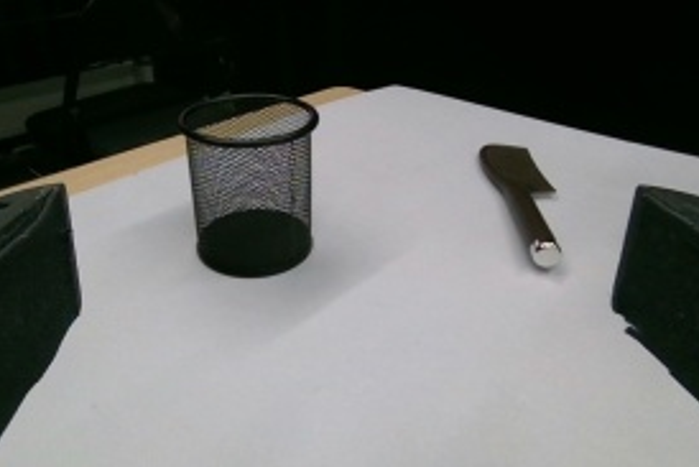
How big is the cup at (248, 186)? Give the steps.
Actual size ≈ 12.7 cm
Edge pixels: (248, 95), (248, 276)
Apparent size = 276 − 95 = 181 px
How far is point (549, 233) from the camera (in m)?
0.38
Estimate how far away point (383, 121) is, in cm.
62.8
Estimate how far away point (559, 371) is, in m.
0.29
